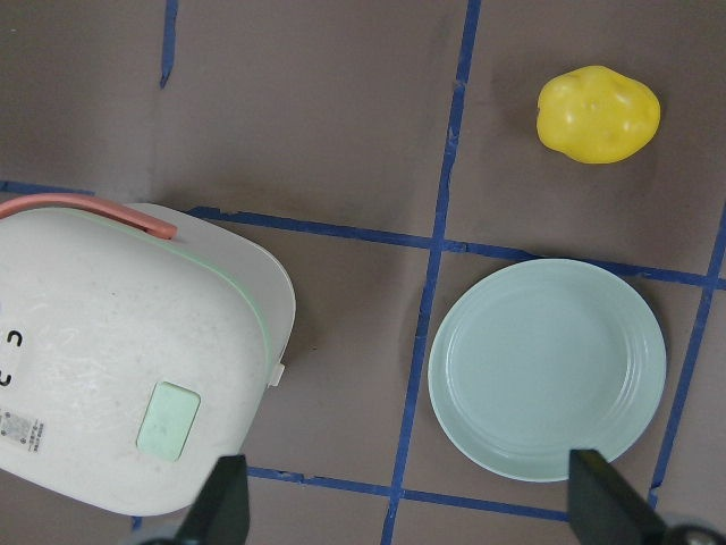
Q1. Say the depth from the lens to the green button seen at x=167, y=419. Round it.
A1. Approx. 11 in.

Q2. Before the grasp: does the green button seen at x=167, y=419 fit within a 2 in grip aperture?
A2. Yes.

